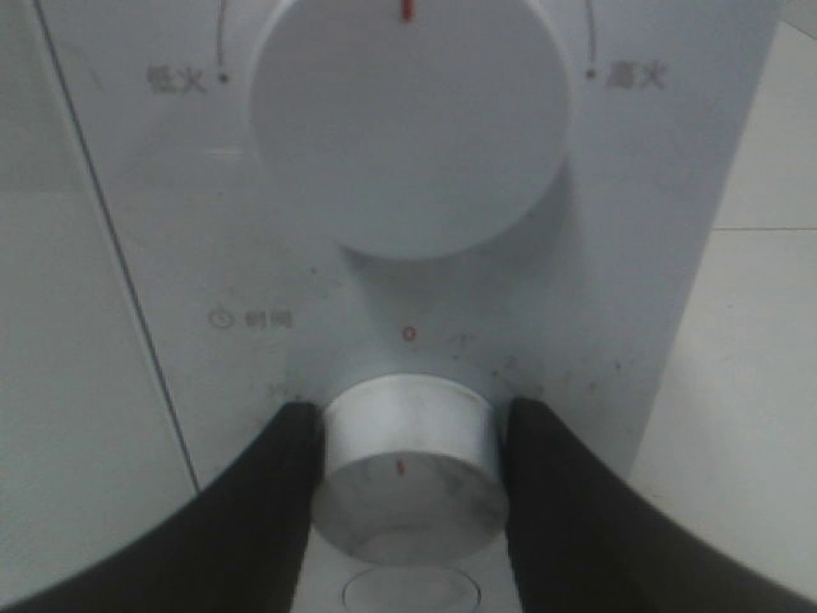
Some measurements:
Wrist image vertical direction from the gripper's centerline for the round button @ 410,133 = up
